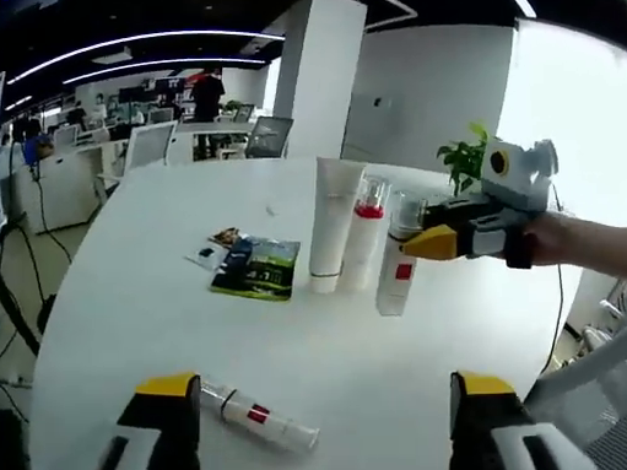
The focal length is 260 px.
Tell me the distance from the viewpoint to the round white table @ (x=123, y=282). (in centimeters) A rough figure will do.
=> roughly 32 centimeters
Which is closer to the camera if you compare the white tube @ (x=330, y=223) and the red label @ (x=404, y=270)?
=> the red label
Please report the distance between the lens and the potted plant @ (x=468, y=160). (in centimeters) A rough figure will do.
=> roughly 91 centimeters
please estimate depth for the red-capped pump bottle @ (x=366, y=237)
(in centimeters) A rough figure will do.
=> roughly 34 centimeters
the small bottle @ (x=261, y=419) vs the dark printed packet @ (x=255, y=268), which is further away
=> the dark printed packet
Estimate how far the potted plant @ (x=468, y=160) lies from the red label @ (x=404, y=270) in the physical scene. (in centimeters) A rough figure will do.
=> roughly 95 centimeters
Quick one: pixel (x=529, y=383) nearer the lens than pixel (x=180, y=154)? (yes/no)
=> yes
